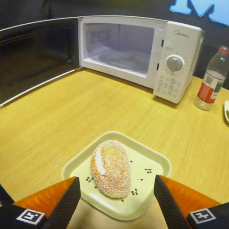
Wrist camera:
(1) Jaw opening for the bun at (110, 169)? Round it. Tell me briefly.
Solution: Width-wise, the bun at (110, 169) comes in at 6 centimeters.
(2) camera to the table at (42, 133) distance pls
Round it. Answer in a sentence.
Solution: The distance between the lens and the table at (42, 133) is 29 centimeters.
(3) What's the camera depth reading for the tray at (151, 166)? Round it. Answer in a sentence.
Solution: From the look of it, the tray at (151, 166) is 25 centimeters from the camera.
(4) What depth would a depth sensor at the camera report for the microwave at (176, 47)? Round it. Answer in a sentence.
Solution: From where the picture was taken, the microwave at (176, 47) is about 29 centimeters away.
